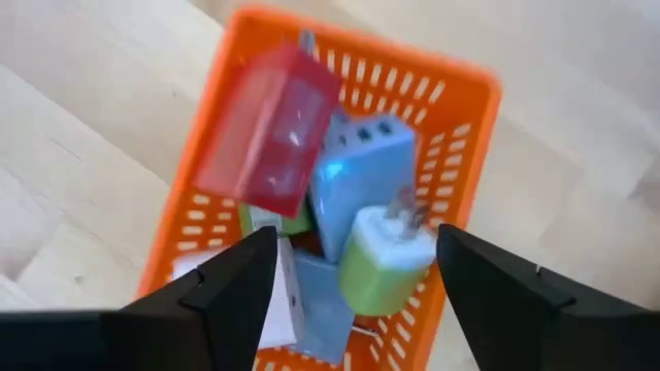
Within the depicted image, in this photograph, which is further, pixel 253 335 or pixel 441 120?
pixel 441 120

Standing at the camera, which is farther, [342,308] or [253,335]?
[342,308]

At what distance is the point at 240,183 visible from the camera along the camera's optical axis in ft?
0.344

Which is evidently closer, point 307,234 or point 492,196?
point 307,234

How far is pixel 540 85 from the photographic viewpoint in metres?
0.187

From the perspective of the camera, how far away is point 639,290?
0.179m

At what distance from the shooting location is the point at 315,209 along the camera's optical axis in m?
0.133

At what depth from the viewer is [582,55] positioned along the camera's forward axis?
0.188 m

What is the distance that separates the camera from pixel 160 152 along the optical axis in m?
0.190

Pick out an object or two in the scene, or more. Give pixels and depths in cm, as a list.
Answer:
- orange tray (454, 155): 14.5 cm

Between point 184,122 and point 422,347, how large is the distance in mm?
165

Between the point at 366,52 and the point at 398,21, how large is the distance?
7.5 cm

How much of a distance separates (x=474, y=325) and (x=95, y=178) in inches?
8.03

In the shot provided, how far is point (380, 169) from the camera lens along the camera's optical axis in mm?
129

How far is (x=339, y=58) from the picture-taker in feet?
0.461

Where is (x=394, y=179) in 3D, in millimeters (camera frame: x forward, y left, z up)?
(132, -26, 2)

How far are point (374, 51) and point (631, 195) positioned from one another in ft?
0.549

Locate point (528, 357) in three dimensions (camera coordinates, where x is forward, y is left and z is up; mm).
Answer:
(65, -39, -34)
